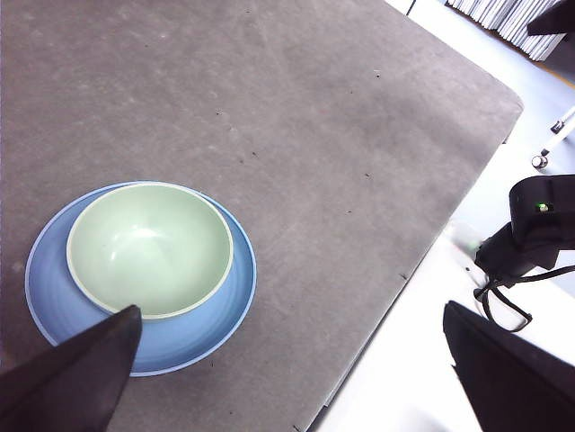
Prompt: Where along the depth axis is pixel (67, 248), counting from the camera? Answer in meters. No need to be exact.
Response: 0.36 meters

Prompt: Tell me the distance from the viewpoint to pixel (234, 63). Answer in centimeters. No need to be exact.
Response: 65 centimeters

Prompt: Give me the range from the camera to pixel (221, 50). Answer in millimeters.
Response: 655 millimeters

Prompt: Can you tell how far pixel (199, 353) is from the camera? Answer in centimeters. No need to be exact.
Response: 36 centimeters

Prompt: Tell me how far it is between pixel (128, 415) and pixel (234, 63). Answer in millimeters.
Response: 511 millimeters

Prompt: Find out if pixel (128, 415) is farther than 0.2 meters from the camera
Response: yes

